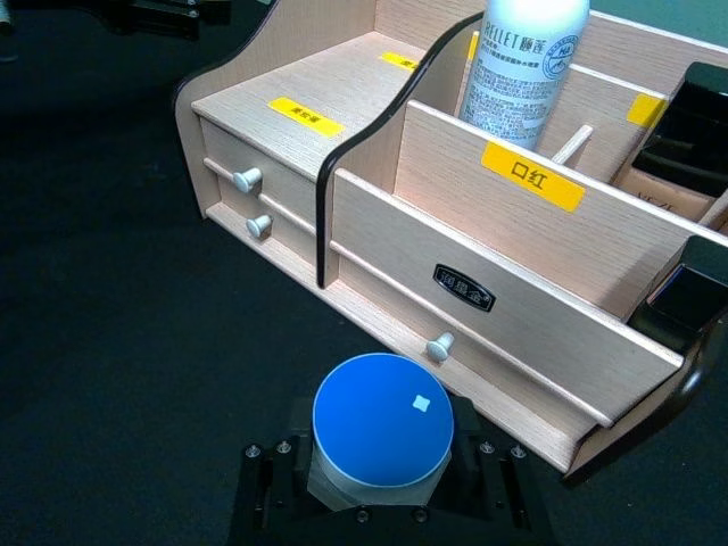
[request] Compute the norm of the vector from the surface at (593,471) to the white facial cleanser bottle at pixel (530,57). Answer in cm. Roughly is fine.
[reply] 18 centimeters.
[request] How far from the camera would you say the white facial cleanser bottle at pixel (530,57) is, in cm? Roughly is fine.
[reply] 19 centimeters.
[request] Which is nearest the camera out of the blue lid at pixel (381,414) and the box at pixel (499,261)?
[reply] The blue lid.
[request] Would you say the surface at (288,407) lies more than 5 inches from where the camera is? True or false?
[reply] True.
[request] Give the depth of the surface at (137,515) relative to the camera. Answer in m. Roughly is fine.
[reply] 0.19 meters.
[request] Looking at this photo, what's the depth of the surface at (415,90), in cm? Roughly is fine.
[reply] 23 centimeters.
